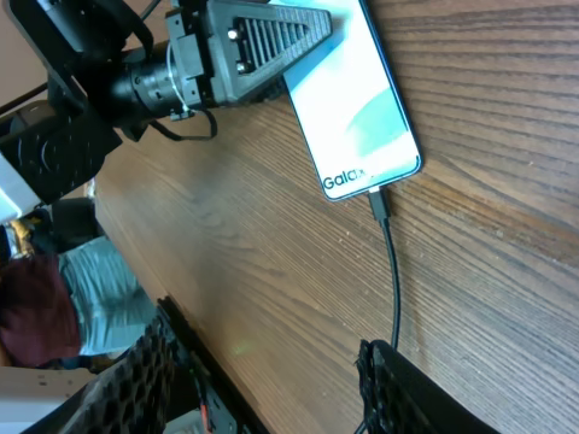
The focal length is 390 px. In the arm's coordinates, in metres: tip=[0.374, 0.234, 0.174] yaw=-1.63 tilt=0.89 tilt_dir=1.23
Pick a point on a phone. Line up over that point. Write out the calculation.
Phone: at (344, 94)
Where the gripper would land: (531, 235)
Offset right in the image ≈ -0.122 m
Offset up in the image ≈ 0.079 m
Image right, in the arm's axes = (cos(yaw), sin(yaw)) = (cos(-1.63), sin(-1.63)) = (-0.059, -0.998)
Image up, in the arm's axes = (-sin(yaw), cos(yaw)) = (0.998, -0.059)
Move = offset right · image right + offset up · image up = -0.122 · (-0.059, -0.998) + 0.079 · (0.998, -0.059) = (0.086, 0.117) m
Target = tip + move = (0.374, 0.234) + (0.086, 0.117) = (0.460, 0.351) m
Distance to move = √(0.086² + 0.117²) = 0.145 m
Lined up already (within 0.02 m)? 0.145 ≥ 0.02, so no
